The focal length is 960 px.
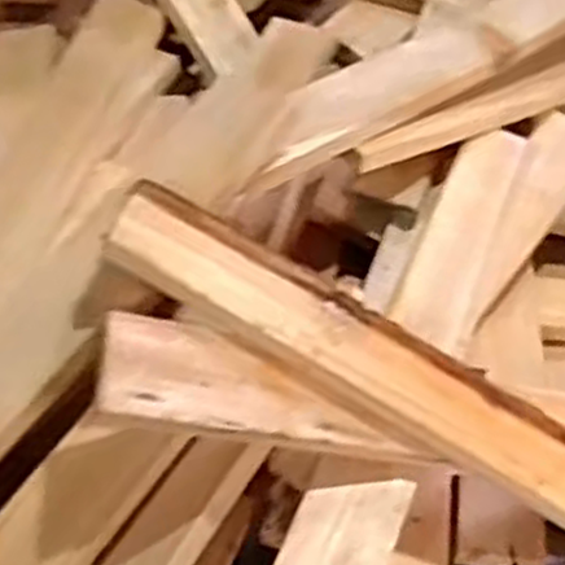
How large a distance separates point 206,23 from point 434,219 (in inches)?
12.99

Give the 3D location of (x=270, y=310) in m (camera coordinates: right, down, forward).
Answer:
(-0.008, 0.019, 0.636)

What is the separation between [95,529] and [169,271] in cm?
18.2

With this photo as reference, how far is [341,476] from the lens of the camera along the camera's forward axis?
2.164 ft

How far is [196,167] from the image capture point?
0.892 m

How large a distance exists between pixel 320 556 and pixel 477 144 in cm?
44.0

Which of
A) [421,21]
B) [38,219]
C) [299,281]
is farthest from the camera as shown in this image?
[421,21]

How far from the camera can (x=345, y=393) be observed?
0.639 m

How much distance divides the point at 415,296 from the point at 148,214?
0.242m

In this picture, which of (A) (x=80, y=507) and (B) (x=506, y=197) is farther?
(B) (x=506, y=197)

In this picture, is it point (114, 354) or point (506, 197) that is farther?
point (506, 197)

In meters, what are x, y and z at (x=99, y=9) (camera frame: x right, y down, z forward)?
(-0.183, -0.275, 1.021)

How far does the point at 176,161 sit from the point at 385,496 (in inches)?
15.66

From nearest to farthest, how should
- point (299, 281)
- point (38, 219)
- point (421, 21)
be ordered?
1. point (299, 281)
2. point (38, 219)
3. point (421, 21)

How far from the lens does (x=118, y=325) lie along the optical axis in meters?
0.613

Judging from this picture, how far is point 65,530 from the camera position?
25.53 inches

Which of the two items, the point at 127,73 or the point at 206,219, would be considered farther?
the point at 127,73

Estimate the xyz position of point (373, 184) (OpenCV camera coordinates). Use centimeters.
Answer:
(8.5, -9.0, 89.6)

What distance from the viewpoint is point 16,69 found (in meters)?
1.012

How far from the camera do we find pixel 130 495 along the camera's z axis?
0.656m

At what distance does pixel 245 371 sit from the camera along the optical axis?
626 millimetres

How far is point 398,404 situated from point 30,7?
676 millimetres

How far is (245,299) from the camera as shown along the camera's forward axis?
631 millimetres
